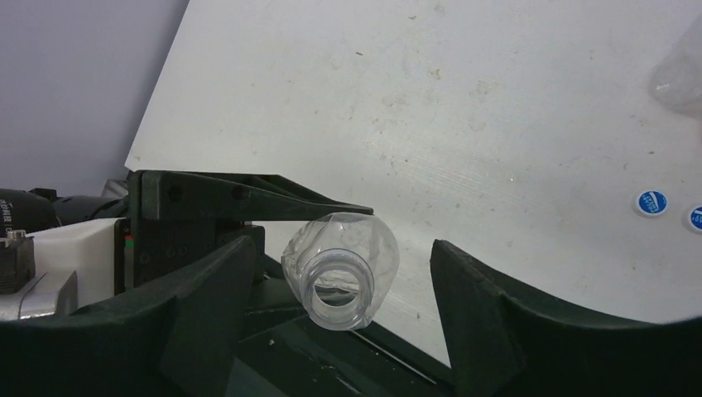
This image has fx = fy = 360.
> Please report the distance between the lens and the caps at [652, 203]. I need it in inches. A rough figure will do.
Seen from the camera, the caps at [652, 203] lies at a depth of 16 in.
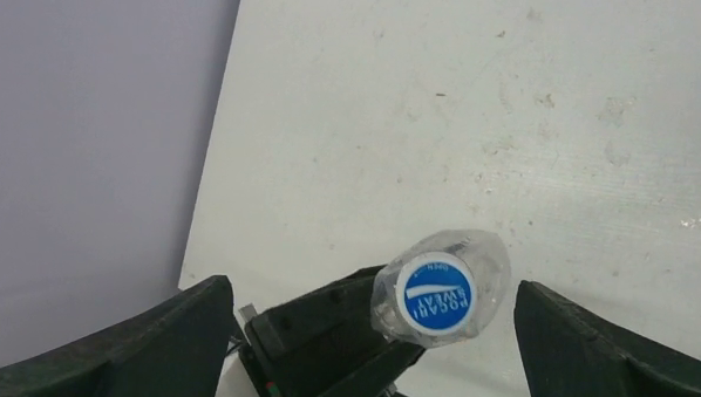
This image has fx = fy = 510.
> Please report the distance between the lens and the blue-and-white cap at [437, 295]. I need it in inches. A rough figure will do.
Seen from the camera, the blue-and-white cap at [437, 295] lies at a depth of 7 in.
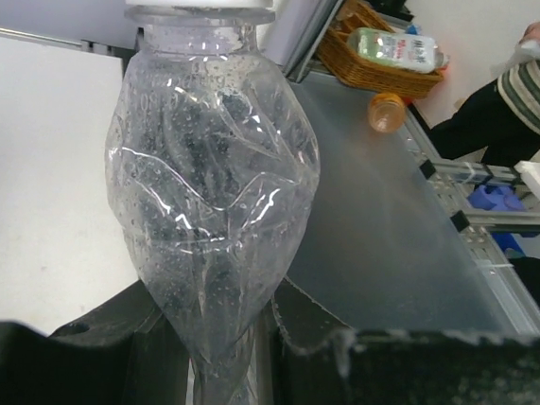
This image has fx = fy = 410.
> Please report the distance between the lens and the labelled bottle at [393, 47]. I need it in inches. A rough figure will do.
Seen from the camera, the labelled bottle at [393, 47] lies at a depth of 34 in.
